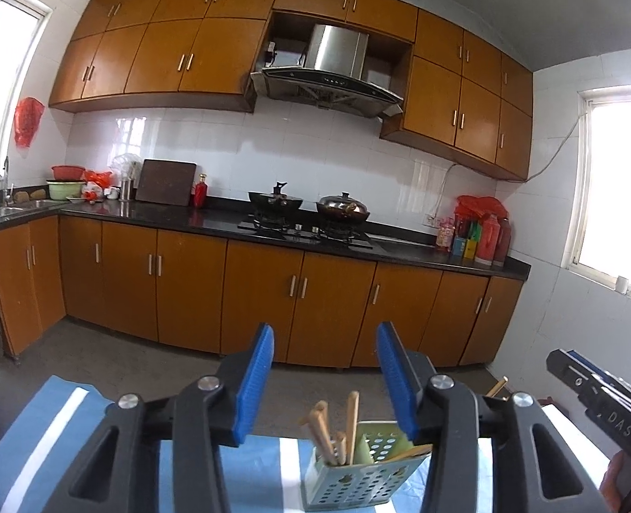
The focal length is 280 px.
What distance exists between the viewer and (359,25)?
126.8 centimetres

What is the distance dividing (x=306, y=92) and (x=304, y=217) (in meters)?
0.776

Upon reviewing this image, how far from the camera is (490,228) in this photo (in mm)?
1646

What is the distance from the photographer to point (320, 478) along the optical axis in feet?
0.792

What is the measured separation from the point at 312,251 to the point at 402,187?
37.80 inches

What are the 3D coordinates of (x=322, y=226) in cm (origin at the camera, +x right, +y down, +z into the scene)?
(3.9, -17.7, 164.8)

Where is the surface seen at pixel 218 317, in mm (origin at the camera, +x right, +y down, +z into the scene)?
(-516, 321, 1402)

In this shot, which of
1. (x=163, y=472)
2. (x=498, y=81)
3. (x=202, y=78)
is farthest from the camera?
(x=498, y=81)

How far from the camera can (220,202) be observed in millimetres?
1776

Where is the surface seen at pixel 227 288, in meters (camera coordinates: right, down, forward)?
(-0.447, 0.160, 1.366)

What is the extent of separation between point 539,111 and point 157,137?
2857 millimetres

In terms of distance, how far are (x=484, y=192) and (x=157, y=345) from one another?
2.651 meters

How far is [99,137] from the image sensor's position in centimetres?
156.4

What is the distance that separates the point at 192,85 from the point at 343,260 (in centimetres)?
130.1

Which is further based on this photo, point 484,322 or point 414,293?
point 484,322

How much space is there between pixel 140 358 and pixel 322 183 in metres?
1.586

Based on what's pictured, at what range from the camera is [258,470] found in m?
0.323

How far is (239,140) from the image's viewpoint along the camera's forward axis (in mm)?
1723

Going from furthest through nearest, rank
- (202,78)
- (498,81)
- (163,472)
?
(498,81) → (202,78) → (163,472)

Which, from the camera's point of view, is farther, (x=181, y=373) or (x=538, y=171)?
(x=538, y=171)

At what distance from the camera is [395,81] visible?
5.204 ft

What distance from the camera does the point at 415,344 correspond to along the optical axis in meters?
1.582

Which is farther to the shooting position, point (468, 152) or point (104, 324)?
point (468, 152)
